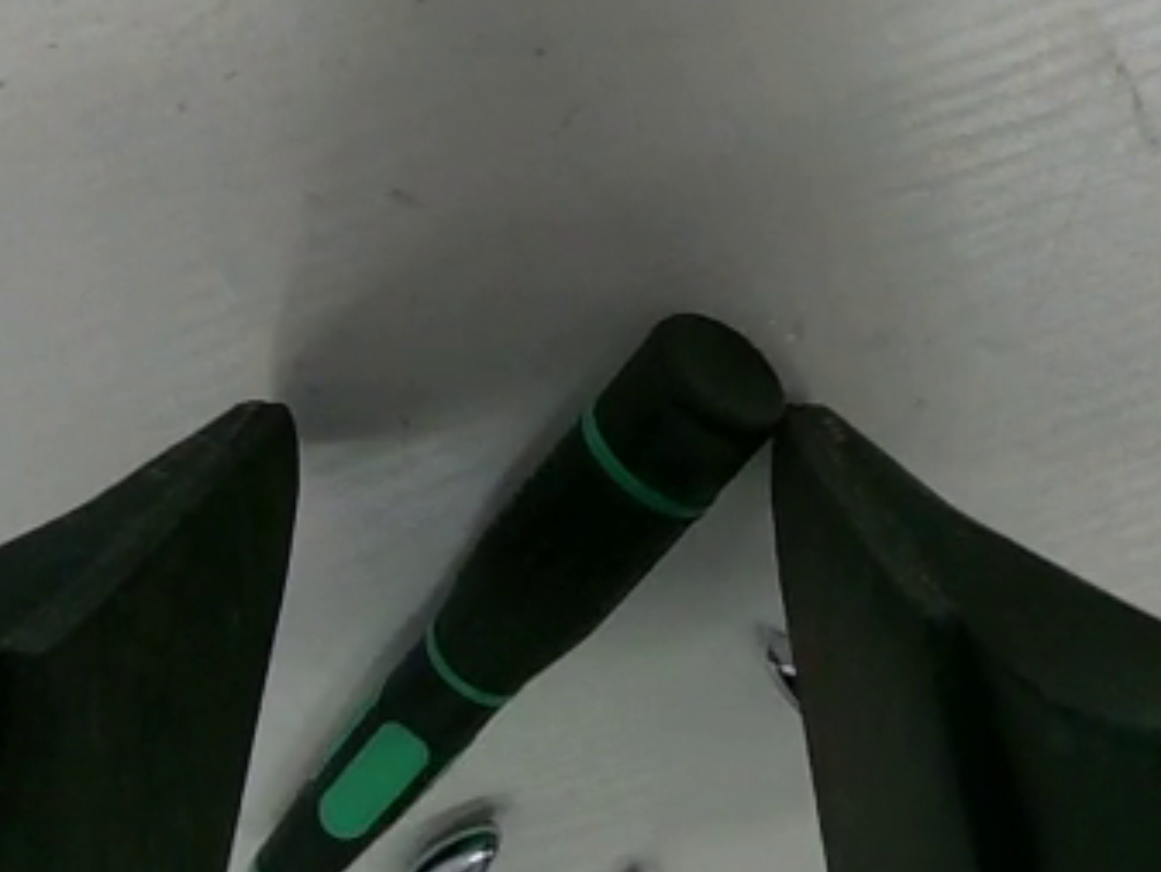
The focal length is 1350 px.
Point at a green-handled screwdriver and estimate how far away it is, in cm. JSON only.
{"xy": [504, 632], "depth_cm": 15.3}
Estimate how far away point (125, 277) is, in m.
0.15
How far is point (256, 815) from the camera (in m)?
0.17
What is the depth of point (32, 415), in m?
0.15
